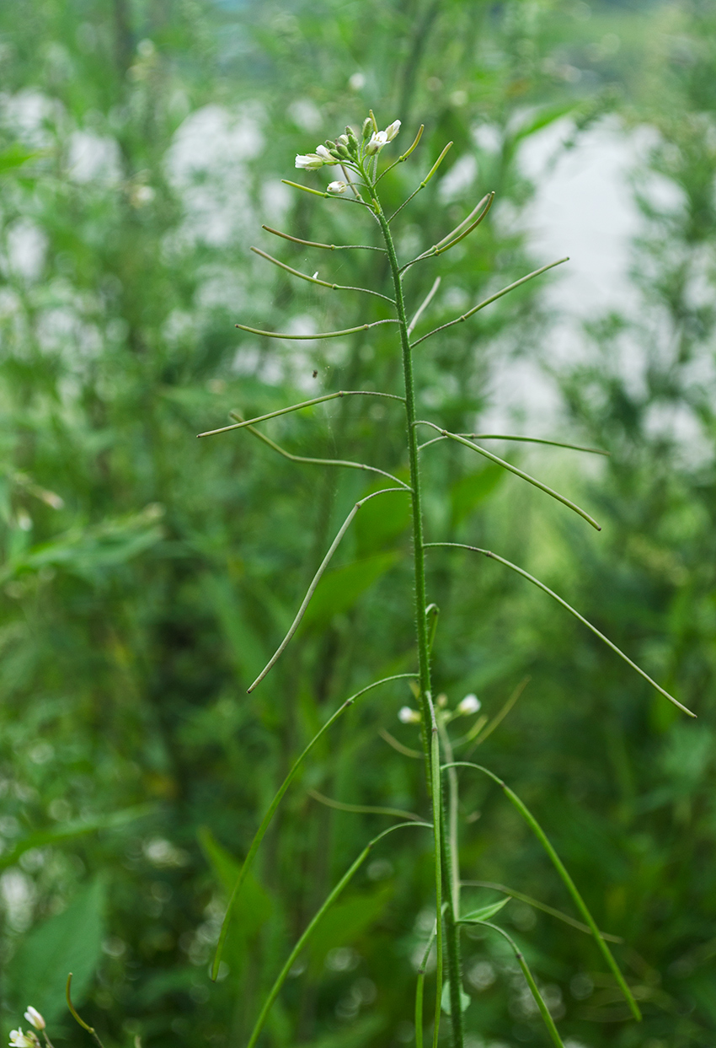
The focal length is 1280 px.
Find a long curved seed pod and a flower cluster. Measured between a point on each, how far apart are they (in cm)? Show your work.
Long curved seed pod: pixel (275, 807), depth ~ 23.8 cm
Flower cluster: pixel (349, 150), depth ~ 24.8 cm
Gap in the image plane ~ 12.5 cm
Depth gap = 24.8 - 23.8 = 1.0 cm
Total distance = sqrt(gap in the image plane**2 + depth gap**2) = sqrt(12.5**2 + 1.0**2) = 12.5 cm
